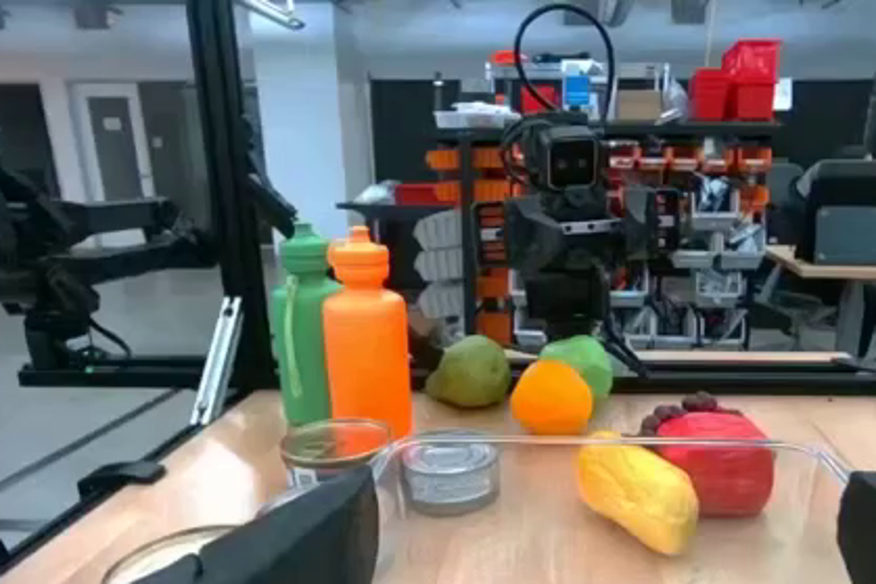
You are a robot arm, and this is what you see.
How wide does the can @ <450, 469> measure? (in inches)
2.8in.
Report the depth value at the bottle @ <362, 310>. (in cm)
57.1cm.
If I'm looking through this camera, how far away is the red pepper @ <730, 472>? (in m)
0.475m.
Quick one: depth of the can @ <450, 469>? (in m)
0.497m.
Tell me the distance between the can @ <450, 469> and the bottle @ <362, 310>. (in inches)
6.6in.
